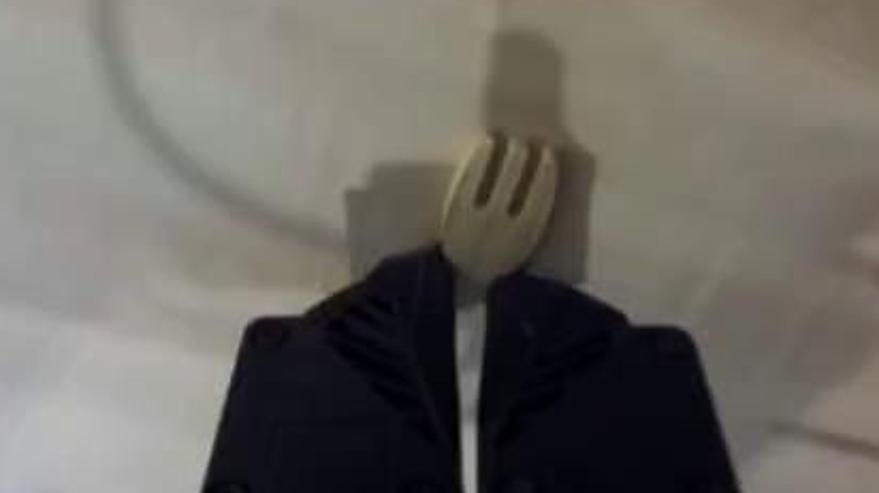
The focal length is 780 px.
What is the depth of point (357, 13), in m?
0.175
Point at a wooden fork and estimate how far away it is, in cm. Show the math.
Position in the image: (496, 205)
Opposite edges: (445, 195), (546, 222)
Span in pixels = √((546 - 445)² + (222 - 195)²) = 105 px
Physical span ≈ 2.7 cm
Distance = focal length · physical span / span in pixels = 780 · 2.7 / 105 = 20.1 cm
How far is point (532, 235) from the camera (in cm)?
20.4
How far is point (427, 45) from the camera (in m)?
0.178
